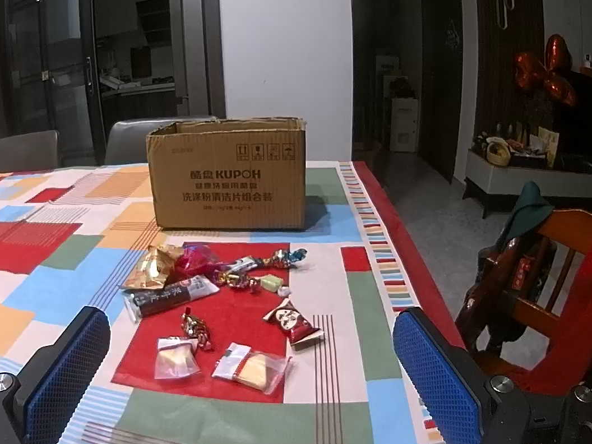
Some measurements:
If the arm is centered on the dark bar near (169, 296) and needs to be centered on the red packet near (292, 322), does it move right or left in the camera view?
right
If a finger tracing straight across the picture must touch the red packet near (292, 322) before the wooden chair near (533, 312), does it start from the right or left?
left
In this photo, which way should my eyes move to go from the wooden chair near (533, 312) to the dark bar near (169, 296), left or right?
left
